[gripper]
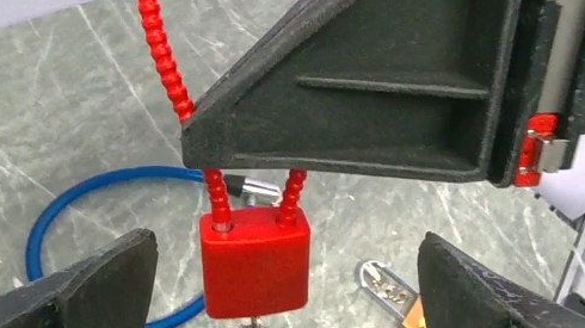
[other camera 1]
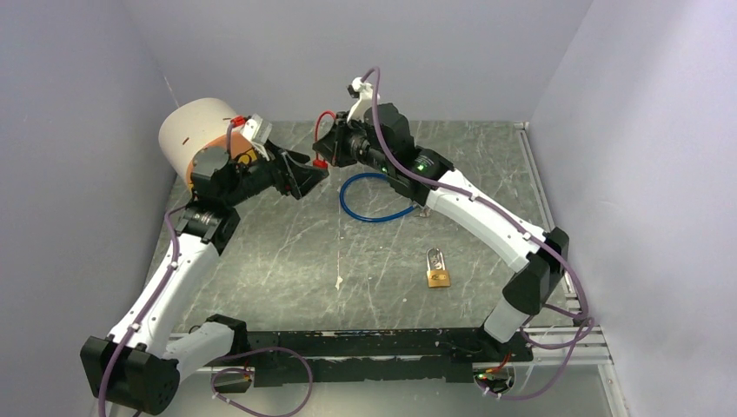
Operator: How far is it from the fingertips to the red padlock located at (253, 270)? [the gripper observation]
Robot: around 15 mm
